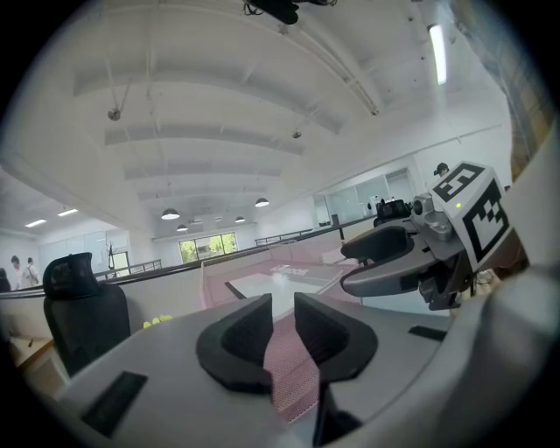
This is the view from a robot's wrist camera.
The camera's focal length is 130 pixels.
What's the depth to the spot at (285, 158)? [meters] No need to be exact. 4.10 m.
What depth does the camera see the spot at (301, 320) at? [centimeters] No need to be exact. 9 cm.
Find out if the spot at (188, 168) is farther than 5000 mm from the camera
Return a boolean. False
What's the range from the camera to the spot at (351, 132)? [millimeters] 2825 mm.
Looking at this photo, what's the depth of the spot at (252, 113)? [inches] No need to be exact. 91 in.
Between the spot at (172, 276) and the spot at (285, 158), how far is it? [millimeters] 4396 mm.
